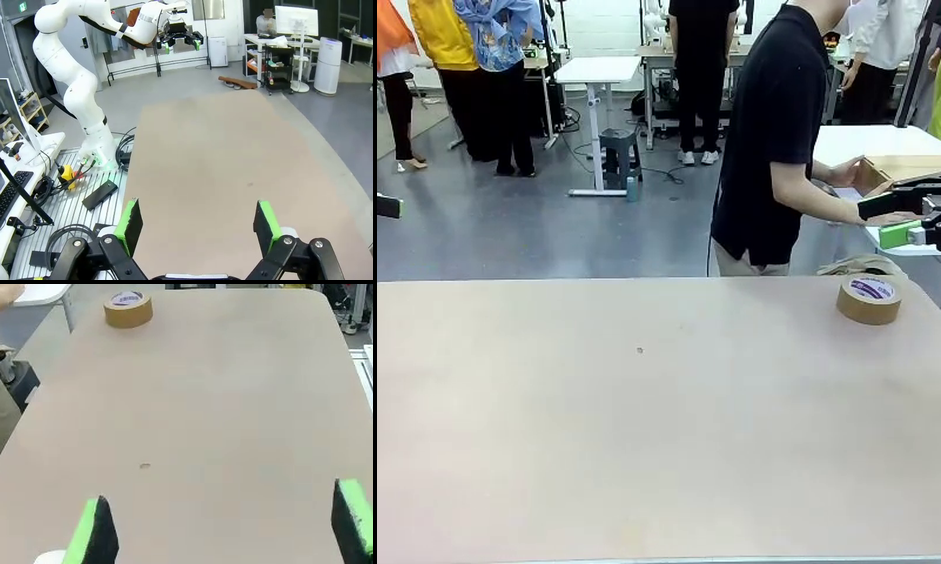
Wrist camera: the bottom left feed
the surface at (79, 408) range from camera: 68.9 centimetres
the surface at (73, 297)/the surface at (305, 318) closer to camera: the surface at (305, 318)
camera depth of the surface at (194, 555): 47.7 centimetres
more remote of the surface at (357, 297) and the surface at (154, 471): the surface at (357, 297)
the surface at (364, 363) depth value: 96.1 centimetres
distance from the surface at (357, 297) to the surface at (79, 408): 216.3 centimetres
